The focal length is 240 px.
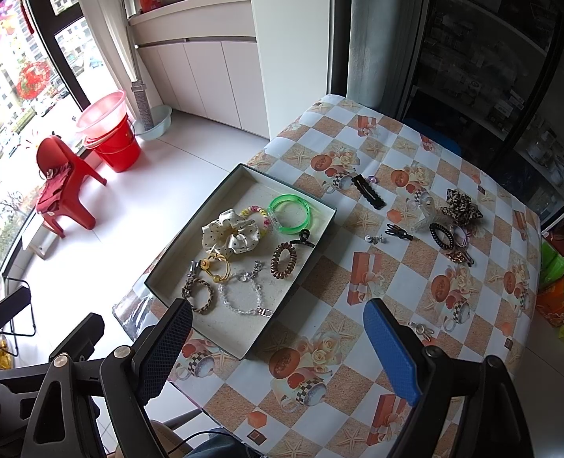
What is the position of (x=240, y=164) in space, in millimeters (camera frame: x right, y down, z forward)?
(-81, -126, 459)

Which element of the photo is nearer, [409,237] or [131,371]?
[131,371]

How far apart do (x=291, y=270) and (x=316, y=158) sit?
0.26 metres

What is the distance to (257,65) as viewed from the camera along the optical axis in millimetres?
837

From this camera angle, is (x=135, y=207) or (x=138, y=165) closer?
(x=135, y=207)

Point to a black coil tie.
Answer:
[442, 236]

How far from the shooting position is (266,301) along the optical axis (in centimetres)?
37.0

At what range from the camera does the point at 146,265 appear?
1.03 meters

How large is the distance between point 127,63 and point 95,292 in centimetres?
140.6

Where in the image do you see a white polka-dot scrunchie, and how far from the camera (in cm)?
(230,232), 40.3 cm

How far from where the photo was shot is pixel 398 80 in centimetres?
60.2

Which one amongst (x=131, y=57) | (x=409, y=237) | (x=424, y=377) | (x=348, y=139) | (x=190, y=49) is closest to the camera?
(x=424, y=377)

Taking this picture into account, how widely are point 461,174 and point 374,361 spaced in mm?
491

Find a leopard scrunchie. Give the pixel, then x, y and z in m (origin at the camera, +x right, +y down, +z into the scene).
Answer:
[461, 207], at (0.365, -0.048, 0.395)

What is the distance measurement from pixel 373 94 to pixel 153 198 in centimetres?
117.8

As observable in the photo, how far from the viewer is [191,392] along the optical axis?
11.99 inches

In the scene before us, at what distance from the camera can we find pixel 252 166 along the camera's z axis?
1.648ft

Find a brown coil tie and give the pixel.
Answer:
(283, 261)

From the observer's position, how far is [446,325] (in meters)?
0.33

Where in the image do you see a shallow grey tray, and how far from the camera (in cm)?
(241,351), 33.5 cm

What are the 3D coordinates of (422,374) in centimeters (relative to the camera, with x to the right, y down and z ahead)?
(5.0, 5.1, 6.4)

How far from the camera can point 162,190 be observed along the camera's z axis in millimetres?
1228

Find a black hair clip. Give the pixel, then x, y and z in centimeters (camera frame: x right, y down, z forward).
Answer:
(368, 192), at (17.2, -7.4, 45.8)
